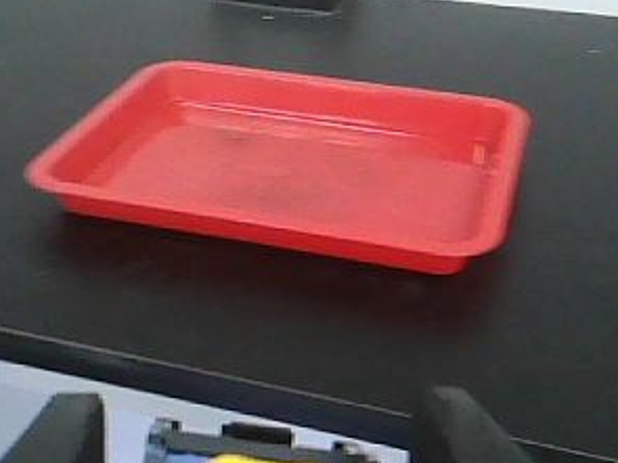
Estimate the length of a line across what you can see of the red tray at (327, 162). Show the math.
True size: about 33.8 cm
Endpoints: (78, 121), (512, 194)
Apparent size = sqrt((512 - 78)^2 + (194 - 121)^2) = 440 px
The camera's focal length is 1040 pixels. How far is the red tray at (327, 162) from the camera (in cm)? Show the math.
Distance from the camera = focal length * true size / apparent size = 1040 * 33.8 / 440 = 79.9 cm
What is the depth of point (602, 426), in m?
0.556
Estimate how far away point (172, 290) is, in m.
0.664
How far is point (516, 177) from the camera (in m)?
0.811
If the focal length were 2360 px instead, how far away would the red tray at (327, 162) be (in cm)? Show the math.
Distance from the camera = focal length * true size / apparent size = 2360 * 33.8 / 440 = 181.3 cm
